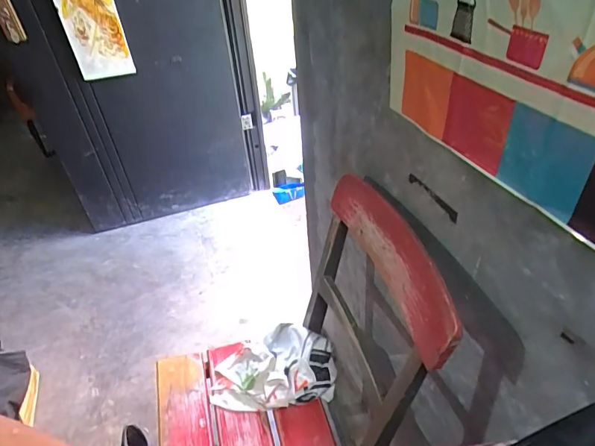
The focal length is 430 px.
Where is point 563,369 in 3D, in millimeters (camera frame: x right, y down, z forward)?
(334, 184, 536)

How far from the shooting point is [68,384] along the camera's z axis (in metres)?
1.50

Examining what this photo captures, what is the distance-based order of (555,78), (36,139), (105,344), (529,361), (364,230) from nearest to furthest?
(555,78)
(529,361)
(364,230)
(105,344)
(36,139)

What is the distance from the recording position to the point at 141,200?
2013mm

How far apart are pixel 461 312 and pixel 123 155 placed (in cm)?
172.0

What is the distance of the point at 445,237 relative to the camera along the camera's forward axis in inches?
26.60

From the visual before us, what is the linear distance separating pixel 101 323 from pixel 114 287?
6.22 inches

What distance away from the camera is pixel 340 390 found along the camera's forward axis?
1369 millimetres

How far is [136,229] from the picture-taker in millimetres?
1999

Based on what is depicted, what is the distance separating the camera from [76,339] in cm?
164.7

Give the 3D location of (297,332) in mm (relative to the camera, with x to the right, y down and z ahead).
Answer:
(-1, 272, 1061)

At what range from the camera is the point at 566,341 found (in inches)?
20.18

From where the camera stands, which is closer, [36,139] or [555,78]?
[555,78]

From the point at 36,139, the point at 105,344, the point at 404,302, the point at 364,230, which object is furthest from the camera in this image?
the point at 36,139

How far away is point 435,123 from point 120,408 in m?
1.33

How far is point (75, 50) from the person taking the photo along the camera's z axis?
167.0 cm

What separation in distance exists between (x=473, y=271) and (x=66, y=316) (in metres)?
1.63

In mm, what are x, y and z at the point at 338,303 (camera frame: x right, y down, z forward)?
(89, 172, 918)

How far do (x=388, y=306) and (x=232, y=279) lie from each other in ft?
3.22

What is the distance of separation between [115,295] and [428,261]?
1482 mm

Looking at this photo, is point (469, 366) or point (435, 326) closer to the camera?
point (435, 326)

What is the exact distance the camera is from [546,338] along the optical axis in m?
0.54

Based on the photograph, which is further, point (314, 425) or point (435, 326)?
point (314, 425)
